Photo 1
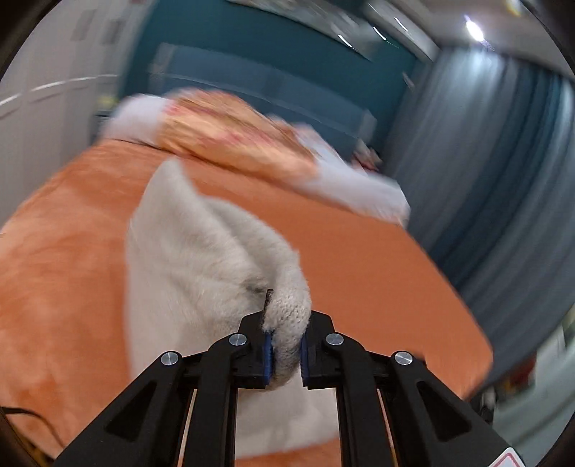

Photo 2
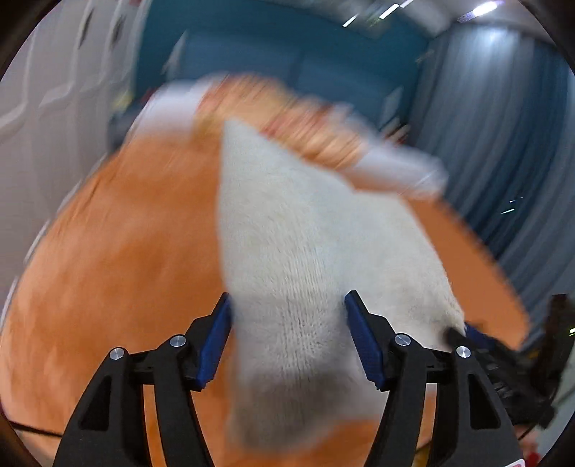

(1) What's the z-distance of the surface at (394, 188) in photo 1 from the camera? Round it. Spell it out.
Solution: one hundred nineteen centimetres
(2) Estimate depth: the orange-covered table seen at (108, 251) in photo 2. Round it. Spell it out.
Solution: thirty-one centimetres
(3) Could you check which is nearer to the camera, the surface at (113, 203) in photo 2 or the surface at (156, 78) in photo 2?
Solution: the surface at (113, 203) in photo 2
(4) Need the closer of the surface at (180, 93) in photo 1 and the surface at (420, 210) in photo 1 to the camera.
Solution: the surface at (180, 93) in photo 1
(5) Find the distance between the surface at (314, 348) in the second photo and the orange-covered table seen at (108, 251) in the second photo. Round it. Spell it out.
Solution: forty centimetres
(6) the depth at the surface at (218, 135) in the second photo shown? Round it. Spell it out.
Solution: eighty-two centimetres
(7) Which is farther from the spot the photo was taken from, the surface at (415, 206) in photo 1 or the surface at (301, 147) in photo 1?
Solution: the surface at (415, 206) in photo 1
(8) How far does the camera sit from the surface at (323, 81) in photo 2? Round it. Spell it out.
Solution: one hundred forty-one centimetres
